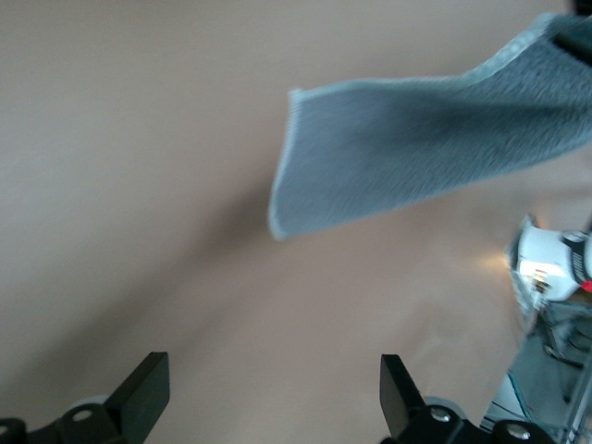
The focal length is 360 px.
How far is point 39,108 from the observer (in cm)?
36.1

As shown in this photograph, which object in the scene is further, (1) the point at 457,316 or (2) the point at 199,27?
(1) the point at 457,316

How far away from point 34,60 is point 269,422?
52.8 centimetres

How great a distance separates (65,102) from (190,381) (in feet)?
1.158

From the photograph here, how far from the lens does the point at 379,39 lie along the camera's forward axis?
59.6 cm

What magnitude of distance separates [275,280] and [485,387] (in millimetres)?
674

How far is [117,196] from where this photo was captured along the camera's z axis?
1.320 ft

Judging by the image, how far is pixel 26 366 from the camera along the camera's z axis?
35.6 cm

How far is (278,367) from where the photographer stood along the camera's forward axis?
0.526m

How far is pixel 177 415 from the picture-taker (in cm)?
44.1

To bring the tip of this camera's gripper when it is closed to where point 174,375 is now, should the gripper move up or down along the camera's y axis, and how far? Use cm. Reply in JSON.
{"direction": "down", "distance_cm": 12.2}

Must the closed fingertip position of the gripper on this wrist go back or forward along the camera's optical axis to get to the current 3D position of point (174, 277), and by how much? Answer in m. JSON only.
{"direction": "forward", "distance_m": 0.275}

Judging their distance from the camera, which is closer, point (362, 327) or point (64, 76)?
point (64, 76)

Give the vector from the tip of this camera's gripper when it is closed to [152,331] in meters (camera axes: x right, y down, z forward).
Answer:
(-0.164, 0.063, 0.260)

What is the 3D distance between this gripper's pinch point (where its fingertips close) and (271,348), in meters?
0.374

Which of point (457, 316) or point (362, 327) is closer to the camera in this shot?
point (362, 327)

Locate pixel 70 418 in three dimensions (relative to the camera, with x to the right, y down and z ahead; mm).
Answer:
(-65, 55, 102)

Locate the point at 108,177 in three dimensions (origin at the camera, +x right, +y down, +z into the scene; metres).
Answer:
(-0.212, -0.055, 0.397)

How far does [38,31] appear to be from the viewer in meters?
0.360

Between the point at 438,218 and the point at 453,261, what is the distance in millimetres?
108

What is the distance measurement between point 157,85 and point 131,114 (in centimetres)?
4.9

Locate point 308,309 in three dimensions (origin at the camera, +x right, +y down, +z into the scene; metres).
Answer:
(0.015, 0.129, 0.556)

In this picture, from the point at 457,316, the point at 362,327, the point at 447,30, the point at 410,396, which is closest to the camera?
the point at 410,396

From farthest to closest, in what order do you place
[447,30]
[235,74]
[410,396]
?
[447,30] → [235,74] → [410,396]

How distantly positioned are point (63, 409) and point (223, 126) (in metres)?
0.371

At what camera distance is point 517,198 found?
95.3cm

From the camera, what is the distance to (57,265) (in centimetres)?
37.0
